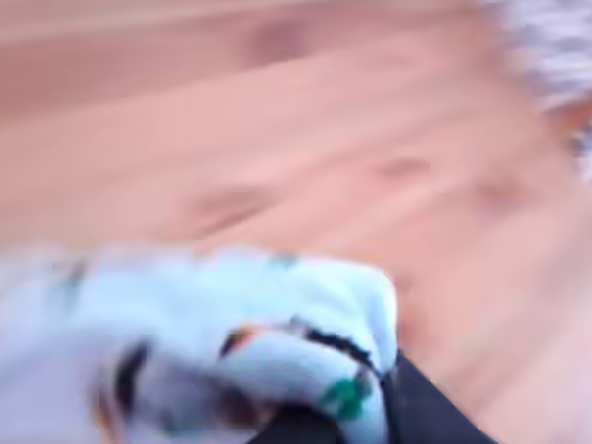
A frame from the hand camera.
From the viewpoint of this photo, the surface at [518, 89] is 62.1 cm away.
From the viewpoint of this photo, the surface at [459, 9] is 62.3 cm away.
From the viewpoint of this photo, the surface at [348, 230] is 43.0 cm away.
